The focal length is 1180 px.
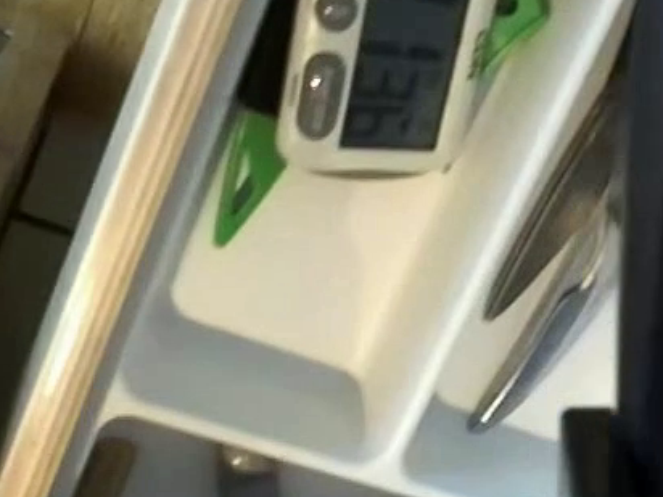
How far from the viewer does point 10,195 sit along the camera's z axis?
0.588 meters

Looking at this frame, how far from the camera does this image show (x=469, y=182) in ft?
1.262

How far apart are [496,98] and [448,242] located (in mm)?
49

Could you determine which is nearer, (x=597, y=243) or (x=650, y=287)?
(x=650, y=287)

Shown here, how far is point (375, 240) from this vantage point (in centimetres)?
39.9

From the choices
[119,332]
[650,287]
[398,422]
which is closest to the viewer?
[650,287]

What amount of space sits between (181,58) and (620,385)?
0.573ft

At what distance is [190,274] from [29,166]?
11.76 inches

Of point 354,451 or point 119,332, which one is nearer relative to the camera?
point 119,332

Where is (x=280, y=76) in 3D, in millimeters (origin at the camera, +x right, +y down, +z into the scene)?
(-14, -50, 356)

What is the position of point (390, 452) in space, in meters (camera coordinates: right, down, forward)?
(0.019, 0.066, 0.379)

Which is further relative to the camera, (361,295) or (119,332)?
(361,295)

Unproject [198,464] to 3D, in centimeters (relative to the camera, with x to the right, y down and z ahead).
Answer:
(-4.5, 7.4, 40.9)

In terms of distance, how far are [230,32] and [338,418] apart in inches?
5.34

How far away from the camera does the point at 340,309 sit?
0.406m

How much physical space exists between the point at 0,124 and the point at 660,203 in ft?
1.886

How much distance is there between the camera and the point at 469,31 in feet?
1.188

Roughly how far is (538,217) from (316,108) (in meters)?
0.091

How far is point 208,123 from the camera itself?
334mm

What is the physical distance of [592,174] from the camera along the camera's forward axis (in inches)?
15.08

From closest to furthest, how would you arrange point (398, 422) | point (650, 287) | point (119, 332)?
point (650, 287)
point (119, 332)
point (398, 422)

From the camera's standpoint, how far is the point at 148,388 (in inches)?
14.45

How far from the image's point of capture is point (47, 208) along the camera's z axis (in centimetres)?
67.3
